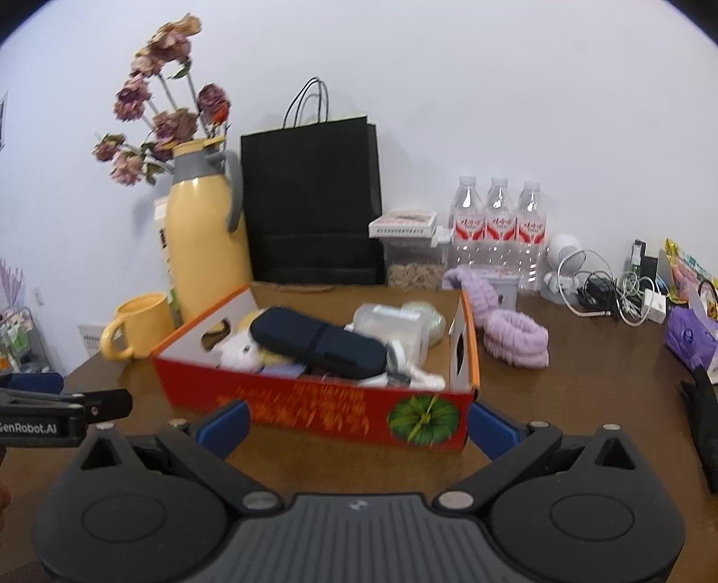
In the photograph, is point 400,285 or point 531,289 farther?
point 531,289

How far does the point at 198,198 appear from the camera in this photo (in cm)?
43.8

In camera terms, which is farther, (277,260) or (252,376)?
(277,260)

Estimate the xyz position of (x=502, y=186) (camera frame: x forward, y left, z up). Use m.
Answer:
(0.545, -0.267, 0.255)

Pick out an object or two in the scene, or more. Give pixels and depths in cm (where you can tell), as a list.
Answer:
- black paper bag (314, 201): 55.2 cm
- clear plastic container (394, 325)
- purple headband (511, 331): 37.4 cm
- yellow mug (134, 327): 42.2 cm
- dark blue pouch (319, 345): 32.3 cm
- red cardboard box (314, 408): 27.8 cm

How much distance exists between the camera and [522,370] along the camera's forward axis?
1.233ft

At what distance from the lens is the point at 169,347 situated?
13.31 inches

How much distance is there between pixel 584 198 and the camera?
1.747 ft

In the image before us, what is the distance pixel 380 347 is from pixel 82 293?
1224mm

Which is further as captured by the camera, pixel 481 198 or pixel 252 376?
pixel 481 198

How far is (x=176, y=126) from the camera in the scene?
17.07 inches

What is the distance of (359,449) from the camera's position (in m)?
0.282

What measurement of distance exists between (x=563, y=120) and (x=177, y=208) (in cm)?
72.3

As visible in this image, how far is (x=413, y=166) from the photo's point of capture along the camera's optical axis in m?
0.592

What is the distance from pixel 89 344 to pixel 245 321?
112.3cm

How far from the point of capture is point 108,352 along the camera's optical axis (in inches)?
15.27

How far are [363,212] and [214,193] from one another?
245mm

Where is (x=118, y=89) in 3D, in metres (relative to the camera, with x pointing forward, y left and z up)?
(0.588, 0.699, 0.676)
